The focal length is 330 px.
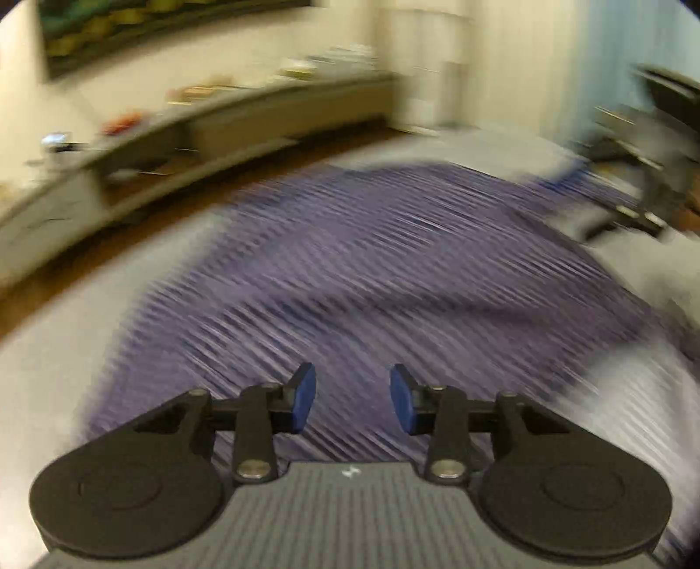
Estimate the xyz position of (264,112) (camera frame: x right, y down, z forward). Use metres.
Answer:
(-0.394, -0.859, 1.275)

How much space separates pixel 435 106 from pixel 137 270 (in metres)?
1.919

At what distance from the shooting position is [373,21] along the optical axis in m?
1.496

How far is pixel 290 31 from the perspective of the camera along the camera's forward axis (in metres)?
1.332

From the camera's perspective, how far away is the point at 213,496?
5.3 cm

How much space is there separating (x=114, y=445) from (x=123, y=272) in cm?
36.1

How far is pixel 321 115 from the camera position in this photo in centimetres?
145.5

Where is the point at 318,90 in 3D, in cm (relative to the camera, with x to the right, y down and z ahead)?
(-15.7, -102.7, 135.2)

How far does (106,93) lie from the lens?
0.991 m

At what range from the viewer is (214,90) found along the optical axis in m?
1.296

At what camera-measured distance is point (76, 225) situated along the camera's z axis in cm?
101.5

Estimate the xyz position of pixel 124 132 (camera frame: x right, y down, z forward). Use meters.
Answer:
(-1.024, -0.764, 1.067)

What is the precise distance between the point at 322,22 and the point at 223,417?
2.096 meters

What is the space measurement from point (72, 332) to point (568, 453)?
43.1 centimetres

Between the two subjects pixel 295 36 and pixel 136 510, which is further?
pixel 295 36

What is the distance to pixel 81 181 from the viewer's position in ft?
3.068

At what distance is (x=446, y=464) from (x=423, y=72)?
2083 mm

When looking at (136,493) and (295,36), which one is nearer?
(136,493)

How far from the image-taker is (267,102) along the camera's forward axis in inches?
49.42

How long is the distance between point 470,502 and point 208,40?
1890 millimetres

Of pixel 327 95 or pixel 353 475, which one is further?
pixel 327 95
